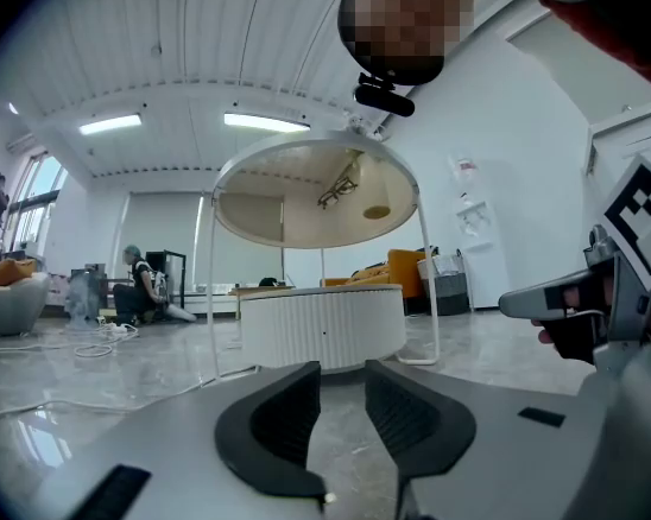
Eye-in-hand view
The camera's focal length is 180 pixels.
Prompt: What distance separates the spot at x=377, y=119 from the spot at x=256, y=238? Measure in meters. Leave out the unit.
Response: 2.771

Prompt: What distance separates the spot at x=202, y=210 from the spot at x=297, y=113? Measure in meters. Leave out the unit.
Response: 2.536

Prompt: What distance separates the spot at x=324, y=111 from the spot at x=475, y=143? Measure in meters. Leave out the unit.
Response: 1.957

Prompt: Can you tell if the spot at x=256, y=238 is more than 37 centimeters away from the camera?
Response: yes

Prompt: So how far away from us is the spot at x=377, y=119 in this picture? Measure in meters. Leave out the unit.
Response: 2.245

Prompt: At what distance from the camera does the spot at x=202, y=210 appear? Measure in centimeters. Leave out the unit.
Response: 325.4

